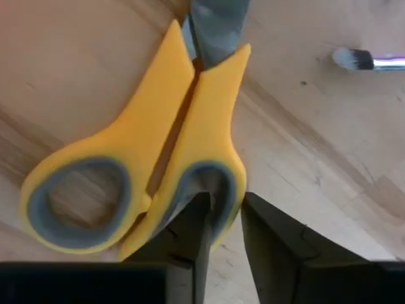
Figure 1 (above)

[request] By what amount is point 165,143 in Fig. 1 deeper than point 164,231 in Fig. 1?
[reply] 2.0 cm
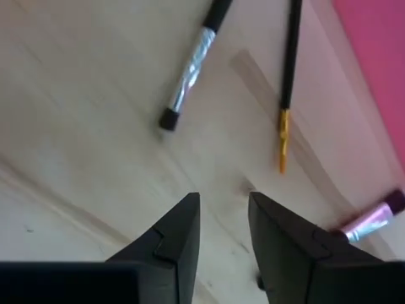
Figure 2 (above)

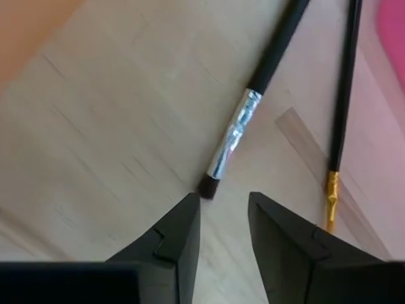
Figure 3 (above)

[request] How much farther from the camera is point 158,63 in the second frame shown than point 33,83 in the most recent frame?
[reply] 3.1 cm
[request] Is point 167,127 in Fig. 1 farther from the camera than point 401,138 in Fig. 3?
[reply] no
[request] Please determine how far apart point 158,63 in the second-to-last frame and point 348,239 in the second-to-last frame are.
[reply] 18.3 cm
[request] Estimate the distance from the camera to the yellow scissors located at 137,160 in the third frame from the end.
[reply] 9.2 cm
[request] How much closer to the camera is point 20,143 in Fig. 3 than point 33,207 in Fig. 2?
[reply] 2.8 cm
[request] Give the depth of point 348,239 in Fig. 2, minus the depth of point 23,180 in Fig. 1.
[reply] 10.7 cm
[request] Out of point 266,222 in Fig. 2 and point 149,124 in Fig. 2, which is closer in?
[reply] point 266,222 in Fig. 2
